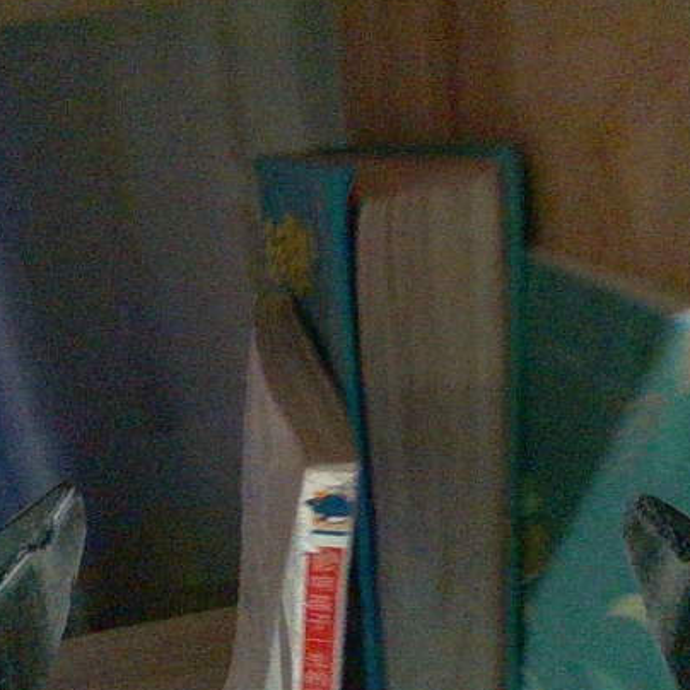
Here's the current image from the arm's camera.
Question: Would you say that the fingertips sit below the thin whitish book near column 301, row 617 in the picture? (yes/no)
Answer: no

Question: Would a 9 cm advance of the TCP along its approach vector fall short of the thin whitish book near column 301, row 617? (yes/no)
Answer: no

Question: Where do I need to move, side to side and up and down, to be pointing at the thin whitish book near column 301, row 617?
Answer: 0.6 cm to the left, 9.6 cm down

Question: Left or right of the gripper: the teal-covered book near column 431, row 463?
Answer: right

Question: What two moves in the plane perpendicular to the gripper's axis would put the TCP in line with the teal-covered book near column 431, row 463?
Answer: 3.3 cm to the right, 5.6 cm down

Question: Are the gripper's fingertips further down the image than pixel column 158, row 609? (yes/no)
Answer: no

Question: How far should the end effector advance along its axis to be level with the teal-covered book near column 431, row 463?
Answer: about 8.4 cm

